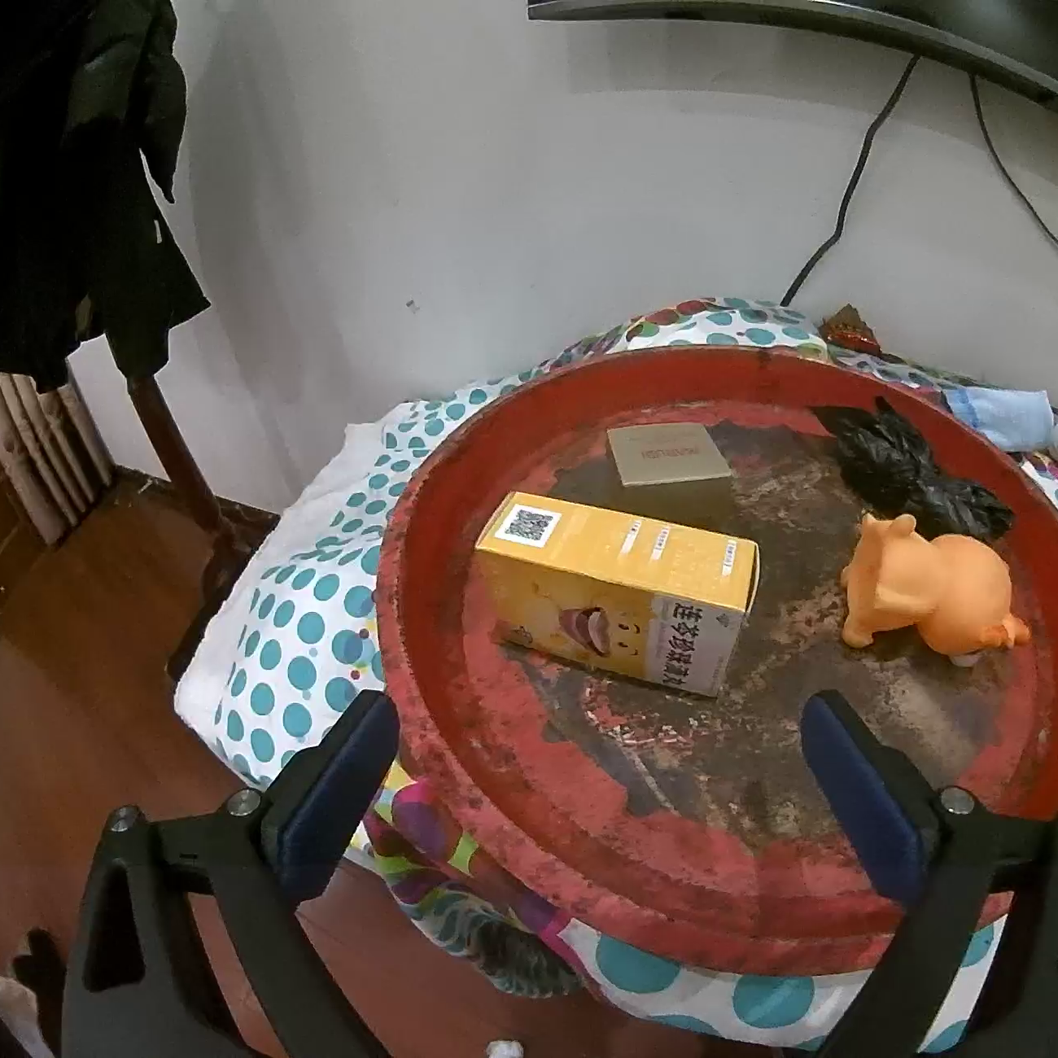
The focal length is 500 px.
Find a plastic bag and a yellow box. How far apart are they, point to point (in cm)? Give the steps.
Plastic bag: at (885, 456), depth ≈ 22.1 cm
Yellow box: at (649, 601), depth ≈ 14.4 cm
Difference across the image ≈ 14.4 cm
Depth difference = 22.1 − 14.4 = 7.7 cm
Straight-line distance = √(difference across the image² + depth difference²) = √(14.4² + 7.7²) = 16.3 cm
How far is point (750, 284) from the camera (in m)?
0.422
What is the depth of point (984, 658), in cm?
17.0
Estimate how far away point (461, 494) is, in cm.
23.2
